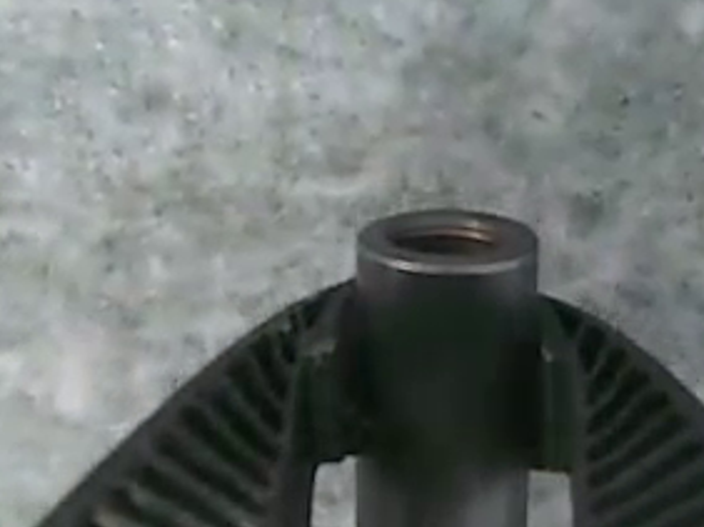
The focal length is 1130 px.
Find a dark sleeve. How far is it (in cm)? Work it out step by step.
Pixel: (445, 390)
Endpoints: (361, 402), (546, 396)
Size in pixels = √((546 − 361)² + (402 − 396)²) = 185 px
Actual size ≈ 2.0 cm
Depth = focal length × actual size ÷ size in pixels = 1130 × 2.0 ÷ 185 = 12.2 cm
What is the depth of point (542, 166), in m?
0.137
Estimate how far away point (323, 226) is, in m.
0.136
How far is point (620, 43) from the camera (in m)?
0.136
